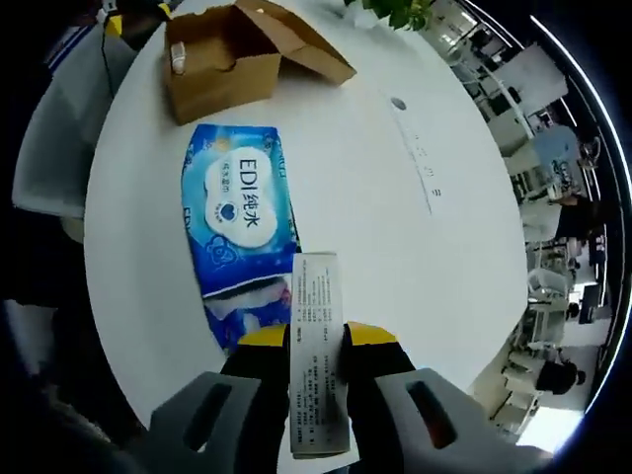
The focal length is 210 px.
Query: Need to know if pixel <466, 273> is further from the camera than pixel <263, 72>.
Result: yes
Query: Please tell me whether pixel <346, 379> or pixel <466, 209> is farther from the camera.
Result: pixel <466, 209>
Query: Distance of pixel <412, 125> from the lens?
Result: approx. 36.1 centimetres
